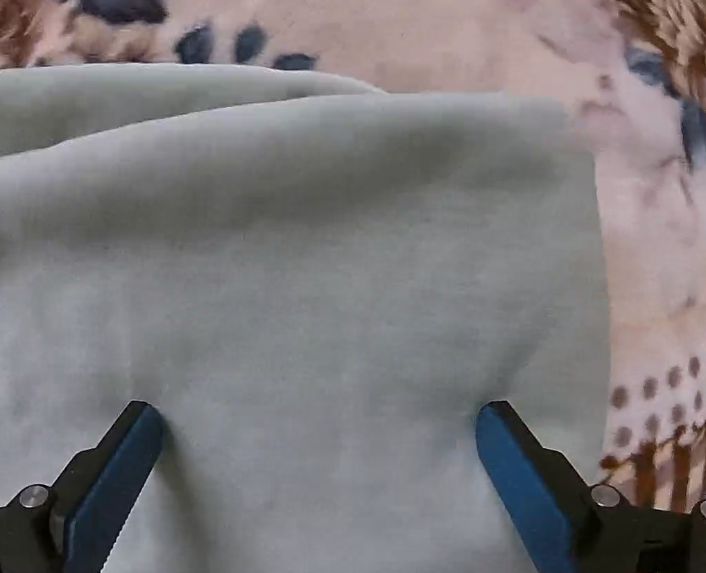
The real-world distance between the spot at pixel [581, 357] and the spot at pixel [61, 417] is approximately 6.7 in.
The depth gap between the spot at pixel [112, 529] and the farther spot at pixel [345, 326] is 1.7 in.
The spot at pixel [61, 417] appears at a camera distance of 4.2 in.
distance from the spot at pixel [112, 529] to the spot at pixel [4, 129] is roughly 5.8 in
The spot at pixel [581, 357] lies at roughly 4.9 in from the camera.
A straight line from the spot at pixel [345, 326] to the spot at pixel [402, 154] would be 2.0 in long.
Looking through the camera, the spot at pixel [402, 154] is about 4.6 in away.
